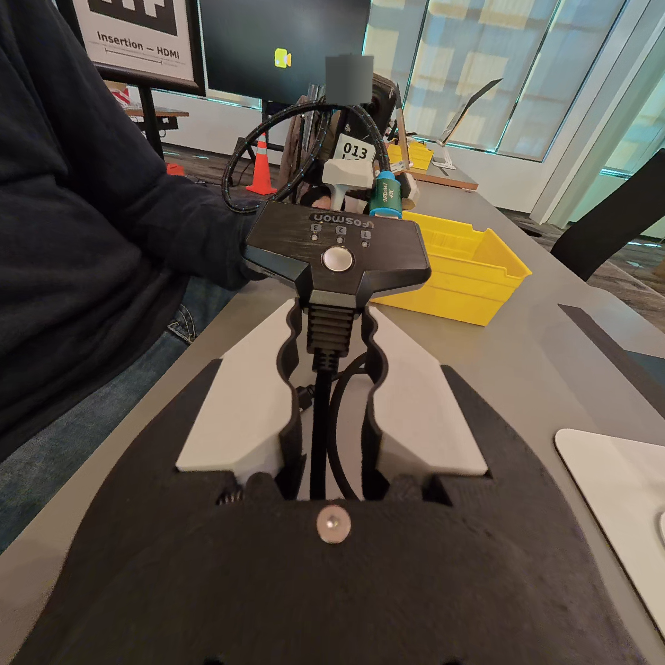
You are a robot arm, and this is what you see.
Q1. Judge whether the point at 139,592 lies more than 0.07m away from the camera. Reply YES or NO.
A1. NO

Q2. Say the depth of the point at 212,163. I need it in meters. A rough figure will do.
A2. About 4.10m.

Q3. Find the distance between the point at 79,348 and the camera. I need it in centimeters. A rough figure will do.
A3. Around 25cm.

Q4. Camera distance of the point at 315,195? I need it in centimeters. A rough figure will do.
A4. I'd say 23cm.

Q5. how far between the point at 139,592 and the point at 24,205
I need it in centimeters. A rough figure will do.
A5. I get 33cm.

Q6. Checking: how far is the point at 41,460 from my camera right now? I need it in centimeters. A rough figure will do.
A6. About 24cm.

